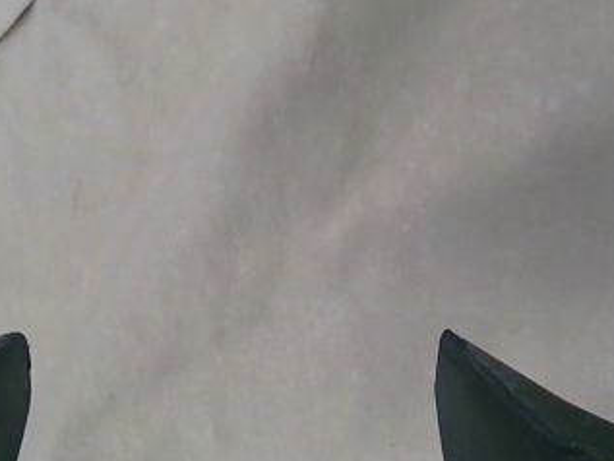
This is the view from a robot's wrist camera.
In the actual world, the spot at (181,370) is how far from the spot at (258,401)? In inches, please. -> 1.1
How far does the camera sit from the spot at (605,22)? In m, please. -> 0.202
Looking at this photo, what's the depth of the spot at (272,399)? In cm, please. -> 23.9
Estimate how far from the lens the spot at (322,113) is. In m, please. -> 0.223
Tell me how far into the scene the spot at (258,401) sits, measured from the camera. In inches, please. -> 9.5
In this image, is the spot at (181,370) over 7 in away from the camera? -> Yep
